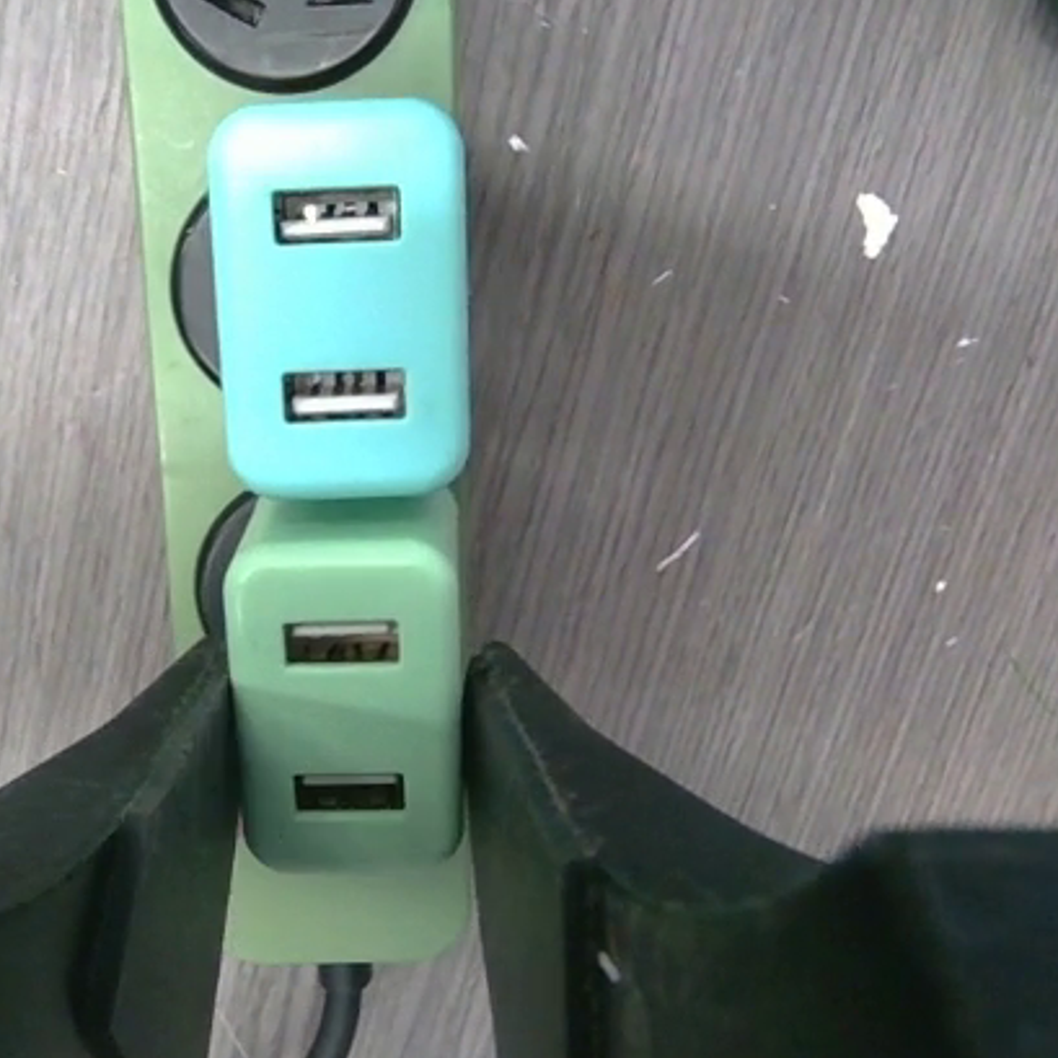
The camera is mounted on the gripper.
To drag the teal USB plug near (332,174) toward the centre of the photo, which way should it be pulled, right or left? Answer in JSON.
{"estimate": "right"}
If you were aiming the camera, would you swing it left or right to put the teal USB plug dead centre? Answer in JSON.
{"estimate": "left"}
